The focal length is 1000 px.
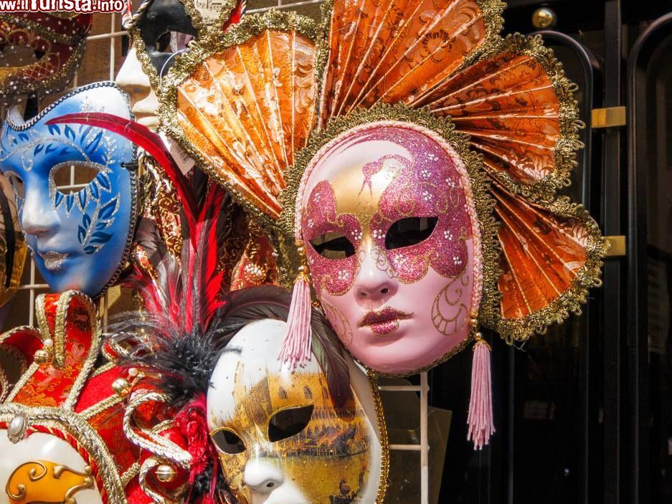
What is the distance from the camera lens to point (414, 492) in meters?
1.33

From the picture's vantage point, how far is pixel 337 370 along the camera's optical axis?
48.5 inches

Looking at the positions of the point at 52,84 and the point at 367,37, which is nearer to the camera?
the point at 367,37

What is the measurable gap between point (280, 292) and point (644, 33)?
1.96ft

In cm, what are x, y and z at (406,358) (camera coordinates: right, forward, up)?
(8, 117, -12)

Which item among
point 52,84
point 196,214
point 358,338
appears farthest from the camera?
point 52,84

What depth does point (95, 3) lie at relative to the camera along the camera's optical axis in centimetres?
167

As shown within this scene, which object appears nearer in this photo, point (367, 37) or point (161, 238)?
point (367, 37)

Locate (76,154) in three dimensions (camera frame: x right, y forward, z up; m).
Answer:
(-0.40, 1.52, 0.15)

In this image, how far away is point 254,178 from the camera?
1335 millimetres

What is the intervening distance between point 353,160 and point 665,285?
449 mm

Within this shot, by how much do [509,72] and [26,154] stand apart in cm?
77

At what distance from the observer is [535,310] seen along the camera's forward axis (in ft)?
4.00

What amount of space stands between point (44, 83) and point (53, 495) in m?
0.73

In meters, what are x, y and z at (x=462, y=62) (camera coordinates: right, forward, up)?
(0.15, 1.22, 0.23)

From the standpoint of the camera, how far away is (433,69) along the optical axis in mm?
1242

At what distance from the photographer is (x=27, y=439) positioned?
1.36 metres

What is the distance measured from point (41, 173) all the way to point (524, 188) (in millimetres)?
758

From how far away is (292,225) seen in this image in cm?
129

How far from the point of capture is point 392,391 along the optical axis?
1.38m

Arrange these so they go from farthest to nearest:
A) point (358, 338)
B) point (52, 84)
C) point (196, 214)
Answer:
1. point (52, 84)
2. point (196, 214)
3. point (358, 338)

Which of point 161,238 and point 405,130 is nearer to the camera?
point 405,130

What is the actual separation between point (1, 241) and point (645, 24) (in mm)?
1104
